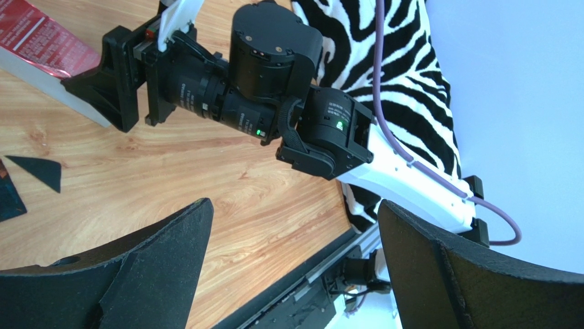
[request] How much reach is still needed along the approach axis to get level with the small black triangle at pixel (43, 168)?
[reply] 10.7 cm
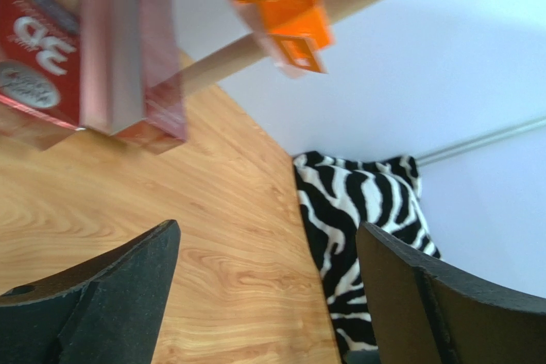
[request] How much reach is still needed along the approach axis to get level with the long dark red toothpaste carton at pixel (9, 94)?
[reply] 6.9 cm
